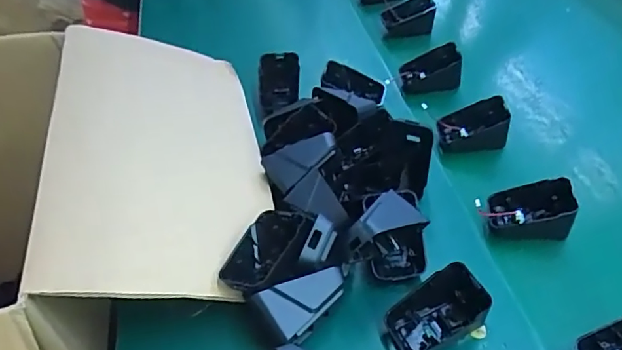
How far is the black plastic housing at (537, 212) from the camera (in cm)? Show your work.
Edge pixels: (487, 208), (578, 208)
True size ≈ 7.8 cm
Apparent size = 578 − 487 = 91 px
Focal length ≈ 510 px
Distance from the camera = focal length × true size ÷ apparent size = 510 × 7.8 ÷ 91 = 43.7 cm
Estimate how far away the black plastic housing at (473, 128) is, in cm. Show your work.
Edge pixels: (436, 124), (510, 124)
True size ≈ 7.4 cm
Apparent size = 510 − 436 = 74 px
Distance from the camera = focal length × true size ÷ apparent size = 510 × 7.4 ÷ 74 = 51.0 cm
